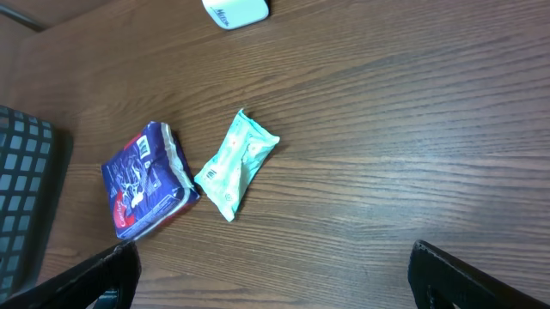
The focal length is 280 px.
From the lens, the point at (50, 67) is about 70.5 cm away.
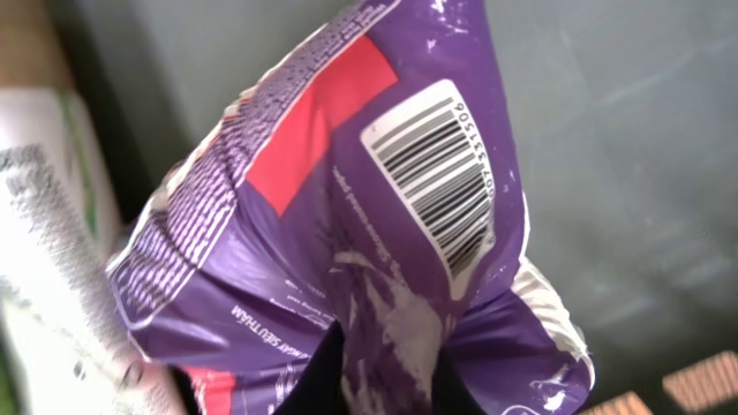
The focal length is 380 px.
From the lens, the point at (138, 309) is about 10.6 cm away.
